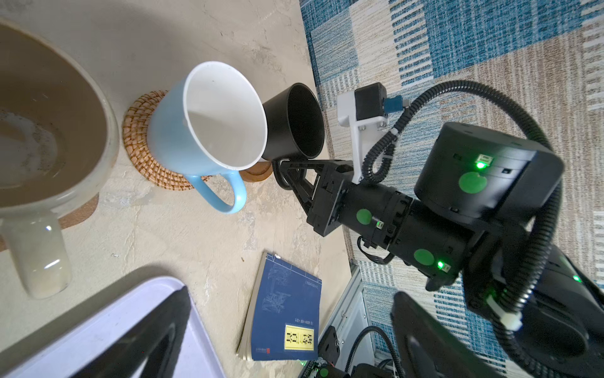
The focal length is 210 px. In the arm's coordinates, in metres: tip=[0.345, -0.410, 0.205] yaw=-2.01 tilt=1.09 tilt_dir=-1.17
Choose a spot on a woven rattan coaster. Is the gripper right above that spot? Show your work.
Woven rattan coaster: pixel (144, 157)
Spot straight below the gripper: (136, 271)
Gap right in the picture: about -0.012 m (measured parallel to the ground, though from here the point appears right of the landing spot)
Gap up in the picture: about 0.105 m
Picture right, in the arm's axes = (cos(yaw), sin(yaw)) = (cos(-2.01), sin(-2.01)) = (-0.425, -0.905)
Picture up, in the arm's axes = (-sin(yaw), cos(yaw)) = (0.905, -0.425)
Move = gap right * picture right + gap up * picture up = -0.012 * (-0.425, -0.905) + 0.105 * (0.905, -0.425) = (0.100, -0.034) m
Target = tip + move = (0.345, -0.410) + (0.100, -0.034) = (0.445, -0.444) m
Distance to move = sqrt(0.100^2 + (-0.034)^2) = 0.106 m
Lined up (within 0.02 m)? 0.106 >= 0.02, so no
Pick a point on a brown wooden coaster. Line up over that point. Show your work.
Brown wooden coaster: pixel (258, 172)
Spot straight below the gripper: (136, 271)
Gap right in the picture: about 0.143 m
Gap up in the picture: about 0.124 m
Picture right, in the arm's axes = (cos(yaw), sin(yaw)) = (cos(-2.01), sin(-2.01)) = (-0.425, -0.905)
Picture up, in the arm's axes = (-sin(yaw), cos(yaw)) = (0.905, -0.425)
Move = gap right * picture right + gap up * picture up = 0.143 * (-0.425, -0.905) + 0.124 * (0.905, -0.425) = (0.051, -0.182) m
Target = tip + move = (0.345, -0.410) + (0.051, -0.182) = (0.396, -0.592) m
Distance to move = sqrt(0.051^2 + (-0.182)^2) = 0.189 m
Lined up to begin with (within 0.02 m)? 0.189 >= 0.02, so no
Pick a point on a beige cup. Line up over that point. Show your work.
Beige cup: pixel (49, 130)
Spot straight below the gripper: (136, 271)
Gap right in the picture: about -0.078 m
Gap up in the picture: about 0.104 m
Picture right, in the arm's axes = (cos(yaw), sin(yaw)) = (cos(-2.01), sin(-2.01)) = (-0.425, -0.905)
Picture up, in the arm's axes = (-sin(yaw), cos(yaw)) = (0.905, -0.425)
Move = gap right * picture right + gap up * picture up = -0.078 * (-0.425, -0.905) + 0.104 * (0.905, -0.425) = (0.127, 0.026) m
Target = tip + move = (0.345, -0.410) + (0.127, 0.026) = (0.472, -0.384) m
Distance to move = sqrt(0.127^2 + 0.026^2) = 0.130 m
Lined up to begin with (within 0.02 m)? 0.130 >= 0.02, so no
